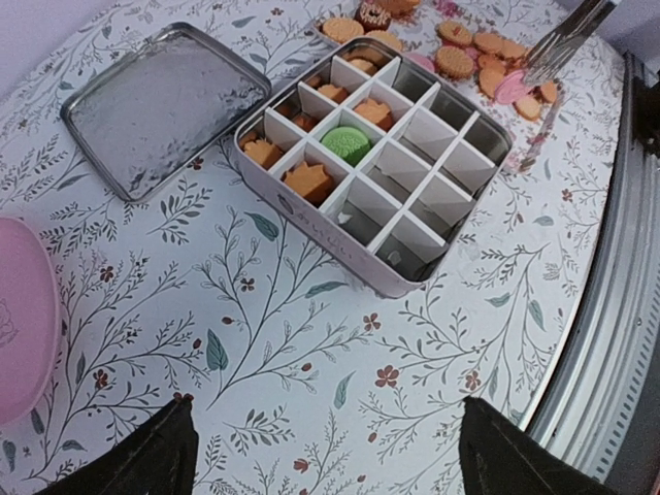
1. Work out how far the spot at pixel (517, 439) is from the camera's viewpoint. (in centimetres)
The depth is 6.5 centimetres.
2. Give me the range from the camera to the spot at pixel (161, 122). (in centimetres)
30.7 centimetres, roughly.
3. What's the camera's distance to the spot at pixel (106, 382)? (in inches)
Roughly 9.3 inches.
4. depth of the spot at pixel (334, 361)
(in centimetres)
The spot at pixel (334, 361) sits about 26.3 centimetres away.
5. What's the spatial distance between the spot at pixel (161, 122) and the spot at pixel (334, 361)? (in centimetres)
Approximately 27.4 centimetres.
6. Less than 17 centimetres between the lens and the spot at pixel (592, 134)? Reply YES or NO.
NO
